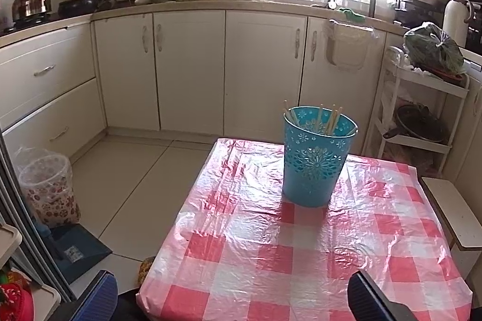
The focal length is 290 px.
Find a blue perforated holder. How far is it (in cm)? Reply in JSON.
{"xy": [314, 158], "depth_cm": 46.2}
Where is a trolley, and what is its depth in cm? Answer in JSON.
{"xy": [432, 146], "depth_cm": 101.0}
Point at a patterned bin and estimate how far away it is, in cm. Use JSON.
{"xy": [49, 188], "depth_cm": 89.1}
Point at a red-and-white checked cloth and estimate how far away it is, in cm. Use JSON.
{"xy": [280, 277], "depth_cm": 40.1}
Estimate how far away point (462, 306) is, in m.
0.313
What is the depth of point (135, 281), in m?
0.873
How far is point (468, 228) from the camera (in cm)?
70.3
